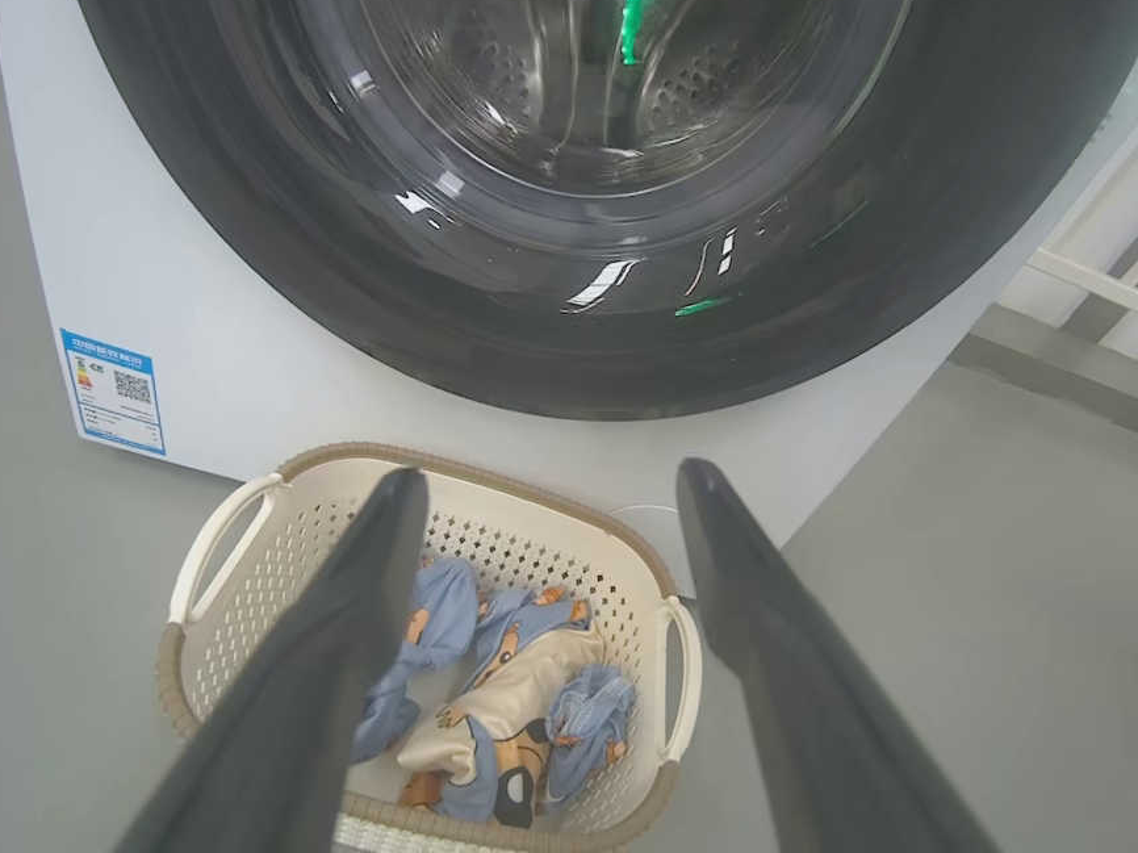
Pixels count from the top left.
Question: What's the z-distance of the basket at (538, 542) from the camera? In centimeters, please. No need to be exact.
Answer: 51 cm

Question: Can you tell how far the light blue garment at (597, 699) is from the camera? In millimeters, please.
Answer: 416 mm

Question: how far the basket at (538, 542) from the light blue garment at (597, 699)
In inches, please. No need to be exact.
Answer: 5 in

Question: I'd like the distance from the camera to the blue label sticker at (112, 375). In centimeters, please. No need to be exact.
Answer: 48 cm

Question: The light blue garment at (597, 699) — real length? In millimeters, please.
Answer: 82 mm

